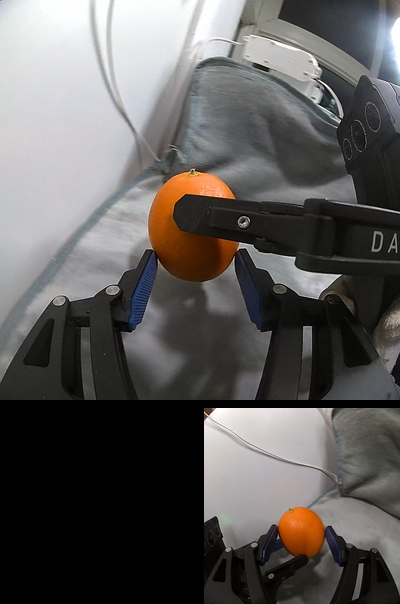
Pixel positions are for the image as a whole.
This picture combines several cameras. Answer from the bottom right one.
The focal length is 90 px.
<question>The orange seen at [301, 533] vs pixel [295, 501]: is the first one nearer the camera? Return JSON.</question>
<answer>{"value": true}</answer>
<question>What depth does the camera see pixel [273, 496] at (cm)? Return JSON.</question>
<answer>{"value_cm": 23.4}</answer>
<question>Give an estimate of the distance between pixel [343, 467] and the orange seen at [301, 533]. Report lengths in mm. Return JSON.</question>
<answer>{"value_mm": 140}</answer>
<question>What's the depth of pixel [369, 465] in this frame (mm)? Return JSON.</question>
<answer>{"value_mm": 118}</answer>
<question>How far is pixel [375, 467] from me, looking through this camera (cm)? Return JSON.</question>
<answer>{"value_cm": 11.0}</answer>
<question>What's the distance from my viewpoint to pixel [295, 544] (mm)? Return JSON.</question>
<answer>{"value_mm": 104}</answer>
